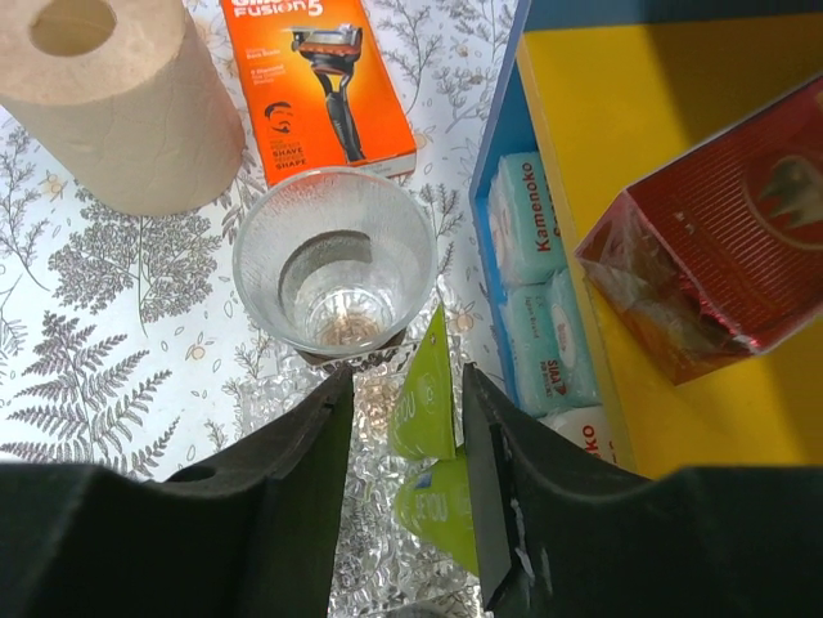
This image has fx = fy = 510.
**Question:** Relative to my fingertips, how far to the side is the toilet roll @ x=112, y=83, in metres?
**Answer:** 0.142m left

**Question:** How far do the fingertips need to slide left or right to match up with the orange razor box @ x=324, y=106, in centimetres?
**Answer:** 5.9cm left

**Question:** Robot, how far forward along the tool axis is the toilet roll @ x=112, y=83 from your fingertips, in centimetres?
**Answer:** 15.5cm

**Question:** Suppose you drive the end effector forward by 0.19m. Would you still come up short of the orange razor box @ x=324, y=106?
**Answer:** Yes

